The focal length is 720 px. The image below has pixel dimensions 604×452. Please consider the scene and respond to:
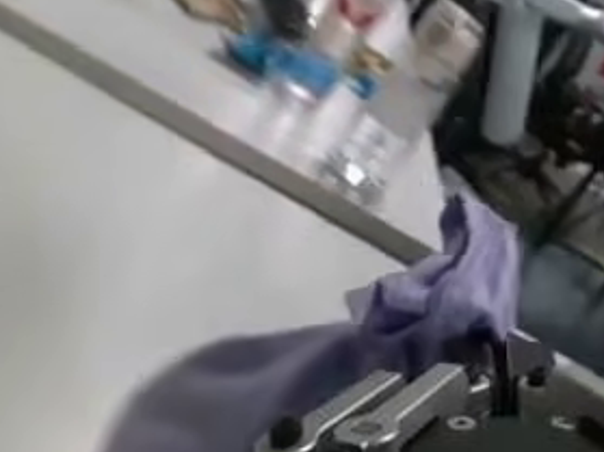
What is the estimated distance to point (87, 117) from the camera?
0.56 metres

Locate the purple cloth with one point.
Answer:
[434,288]

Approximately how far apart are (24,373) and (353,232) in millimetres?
384

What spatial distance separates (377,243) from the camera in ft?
2.30

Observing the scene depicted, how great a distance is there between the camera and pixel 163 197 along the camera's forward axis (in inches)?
20.79

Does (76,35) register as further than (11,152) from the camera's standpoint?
Yes

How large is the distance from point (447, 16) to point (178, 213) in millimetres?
313

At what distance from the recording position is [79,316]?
15.80 inches

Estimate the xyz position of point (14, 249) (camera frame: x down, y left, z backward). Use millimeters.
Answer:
(11, 147, -416)

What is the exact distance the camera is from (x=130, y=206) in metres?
0.50

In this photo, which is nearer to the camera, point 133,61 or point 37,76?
point 37,76

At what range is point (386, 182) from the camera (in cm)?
74.1

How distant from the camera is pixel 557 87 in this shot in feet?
12.15

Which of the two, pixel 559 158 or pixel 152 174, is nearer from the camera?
pixel 152 174

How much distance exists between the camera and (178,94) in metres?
0.67

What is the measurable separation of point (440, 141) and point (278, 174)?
6.267ft

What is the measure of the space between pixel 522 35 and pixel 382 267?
1747mm

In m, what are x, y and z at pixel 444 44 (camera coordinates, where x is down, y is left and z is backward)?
(-0.171, -0.134, -0.653)
